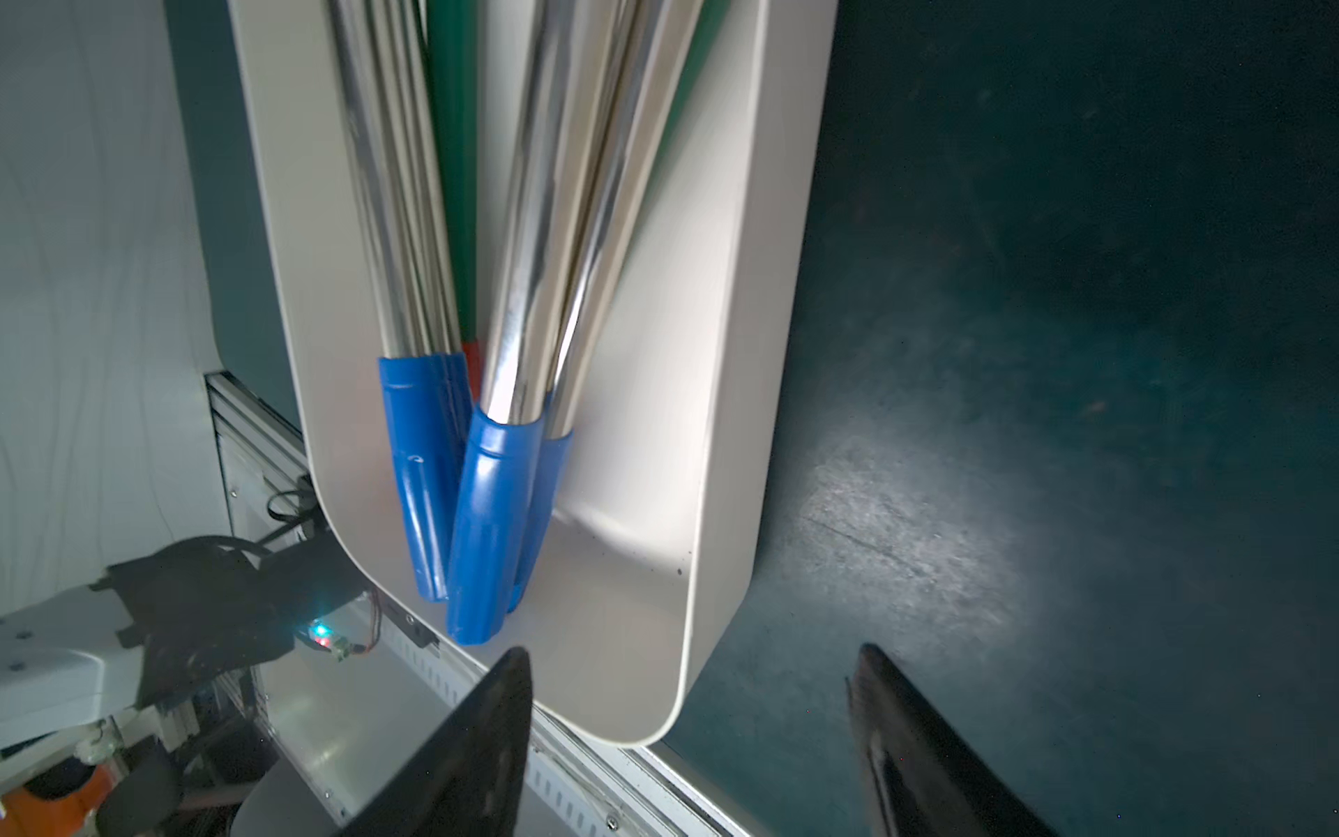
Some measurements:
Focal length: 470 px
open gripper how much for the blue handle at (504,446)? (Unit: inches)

1.1 in

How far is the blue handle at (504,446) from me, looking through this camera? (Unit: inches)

7.3 in

